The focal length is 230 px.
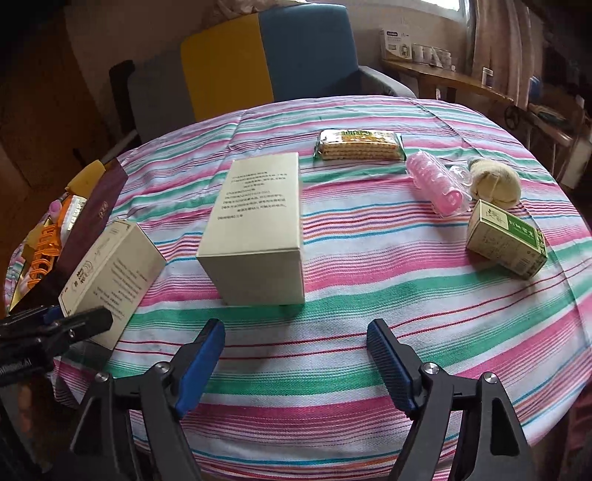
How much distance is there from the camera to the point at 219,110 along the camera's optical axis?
814mm

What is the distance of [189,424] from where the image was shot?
9.7 cm

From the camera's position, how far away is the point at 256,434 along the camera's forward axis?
9.3 cm

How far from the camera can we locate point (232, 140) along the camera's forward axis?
310 millimetres

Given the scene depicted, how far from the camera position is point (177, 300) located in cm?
15.0

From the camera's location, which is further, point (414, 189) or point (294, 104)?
point (294, 104)

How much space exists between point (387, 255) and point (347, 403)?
0.098 m

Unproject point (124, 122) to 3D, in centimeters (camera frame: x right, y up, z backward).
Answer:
(-96.2, 77.6, -82.8)

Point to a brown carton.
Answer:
[94,226]

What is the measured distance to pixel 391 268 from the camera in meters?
0.141

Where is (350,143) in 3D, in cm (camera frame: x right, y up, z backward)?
(5.9, 12.5, -21.6)

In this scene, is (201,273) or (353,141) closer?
(201,273)

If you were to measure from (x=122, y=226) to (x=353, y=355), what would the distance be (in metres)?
0.192

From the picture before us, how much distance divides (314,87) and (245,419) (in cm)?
102.6

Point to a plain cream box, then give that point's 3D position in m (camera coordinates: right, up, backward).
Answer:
[255,229], at (-0.019, 0.014, -0.106)

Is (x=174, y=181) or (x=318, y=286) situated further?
(x=174, y=181)

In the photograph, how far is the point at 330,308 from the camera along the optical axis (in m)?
0.130

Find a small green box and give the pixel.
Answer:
(505, 239)

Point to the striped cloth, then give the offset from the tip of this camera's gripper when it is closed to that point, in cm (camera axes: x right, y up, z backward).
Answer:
(332, 355), offset (1.9, -1.5, 1.5)

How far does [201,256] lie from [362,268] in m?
0.098

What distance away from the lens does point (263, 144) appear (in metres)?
0.281
